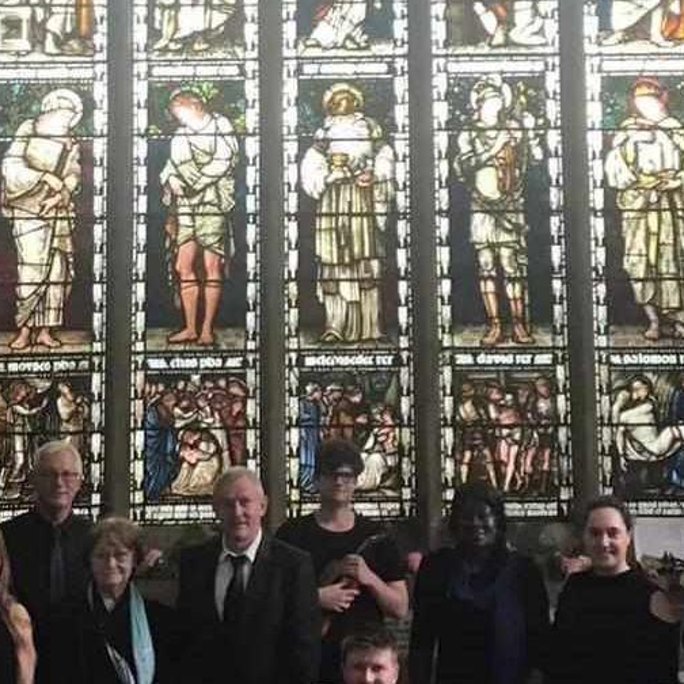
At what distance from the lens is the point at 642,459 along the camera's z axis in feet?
24.6

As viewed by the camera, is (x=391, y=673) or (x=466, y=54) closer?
(x=391, y=673)

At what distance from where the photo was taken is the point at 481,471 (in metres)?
7.47

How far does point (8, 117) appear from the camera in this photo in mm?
7711

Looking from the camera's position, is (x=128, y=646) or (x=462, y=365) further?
(x=462, y=365)

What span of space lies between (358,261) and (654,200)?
4.90 ft

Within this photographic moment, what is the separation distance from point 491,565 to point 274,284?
9.58 ft

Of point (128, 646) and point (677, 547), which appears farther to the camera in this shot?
point (677, 547)

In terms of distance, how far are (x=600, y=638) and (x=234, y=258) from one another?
3.45 m

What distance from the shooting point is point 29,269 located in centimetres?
758

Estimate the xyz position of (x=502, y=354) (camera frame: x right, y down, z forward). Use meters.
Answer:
(0.78, 0.06, 7.60)

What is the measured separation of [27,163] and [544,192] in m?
2.57

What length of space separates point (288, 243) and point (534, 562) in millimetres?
3017

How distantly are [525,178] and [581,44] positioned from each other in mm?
747

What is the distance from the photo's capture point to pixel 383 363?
298 inches

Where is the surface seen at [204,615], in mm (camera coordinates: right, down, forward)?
(-431, 856, 4821)

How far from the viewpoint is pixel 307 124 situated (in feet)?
25.6

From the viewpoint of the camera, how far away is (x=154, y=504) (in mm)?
7361

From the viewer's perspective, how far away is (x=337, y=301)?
7.63 metres

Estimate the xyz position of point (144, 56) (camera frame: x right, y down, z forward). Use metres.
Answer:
(-1.00, -1.44, 7.82)

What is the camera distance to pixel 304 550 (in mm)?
5147
